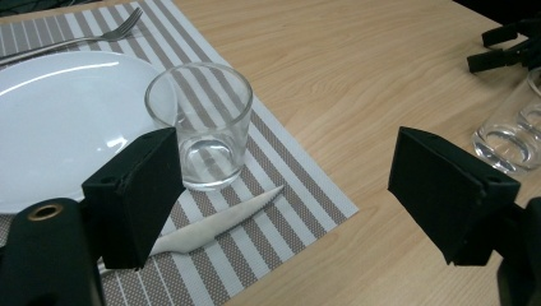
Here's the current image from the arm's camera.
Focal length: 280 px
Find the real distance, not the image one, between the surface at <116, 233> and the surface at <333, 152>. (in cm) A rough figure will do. 24 cm.
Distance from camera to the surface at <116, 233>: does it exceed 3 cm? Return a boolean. True
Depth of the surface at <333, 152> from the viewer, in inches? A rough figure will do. 11 in.
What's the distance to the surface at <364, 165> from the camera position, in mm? 277 mm.
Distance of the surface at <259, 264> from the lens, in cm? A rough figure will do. 21 cm.
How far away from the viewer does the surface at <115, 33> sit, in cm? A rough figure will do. 36 cm.
